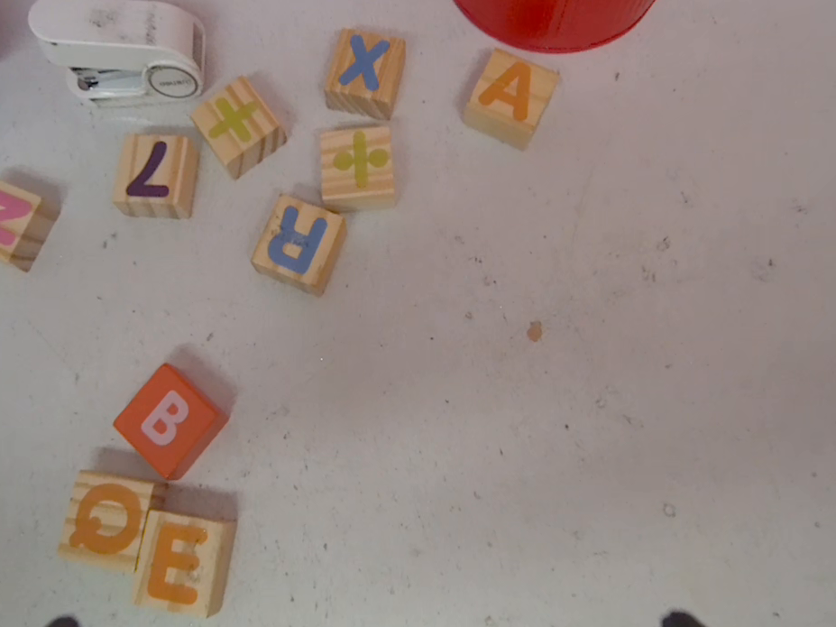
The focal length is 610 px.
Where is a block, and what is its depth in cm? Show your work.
Pixel: (510, 96)
Endpoints: (477, 83), (542, 112)
Size in the image = √((542 - 477)² + (112 - 83)²) = 71 px
True size ≈ 3.0 cm
Depth = focal length · true size / size in the image = 610 · 3.0 / 71 = 25.8 cm
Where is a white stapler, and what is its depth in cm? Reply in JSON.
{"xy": [126, 47], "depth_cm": 25.3}
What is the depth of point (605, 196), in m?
0.259
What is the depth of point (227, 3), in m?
0.297
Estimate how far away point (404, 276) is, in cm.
25.5
